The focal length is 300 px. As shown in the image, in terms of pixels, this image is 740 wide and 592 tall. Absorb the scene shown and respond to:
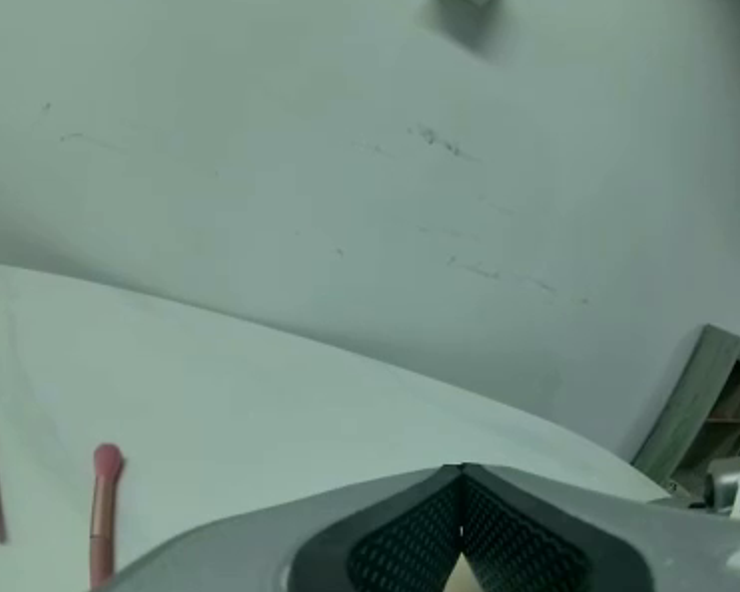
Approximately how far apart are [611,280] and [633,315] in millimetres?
136

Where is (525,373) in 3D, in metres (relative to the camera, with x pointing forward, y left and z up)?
(0.507, -0.291, -0.150)

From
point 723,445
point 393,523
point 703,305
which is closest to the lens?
point 393,523

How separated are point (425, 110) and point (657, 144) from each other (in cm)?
50.0

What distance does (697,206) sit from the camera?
444mm

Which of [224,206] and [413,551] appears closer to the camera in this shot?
[413,551]

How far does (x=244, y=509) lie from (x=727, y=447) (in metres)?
1.78

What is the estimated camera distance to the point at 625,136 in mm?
397

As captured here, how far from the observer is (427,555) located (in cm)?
7.4

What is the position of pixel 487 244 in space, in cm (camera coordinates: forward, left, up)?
(43.7, -17.7, 8.3)

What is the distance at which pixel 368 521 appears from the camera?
0.07 m

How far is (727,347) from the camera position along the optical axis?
0.47 m

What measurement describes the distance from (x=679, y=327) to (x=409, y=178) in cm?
82.8

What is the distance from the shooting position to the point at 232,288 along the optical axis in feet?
1.40

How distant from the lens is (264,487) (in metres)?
0.19

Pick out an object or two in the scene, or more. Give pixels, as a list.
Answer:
- sponge (459, 589)

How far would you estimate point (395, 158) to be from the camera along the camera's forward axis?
39.7 cm

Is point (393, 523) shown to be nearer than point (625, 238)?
Yes
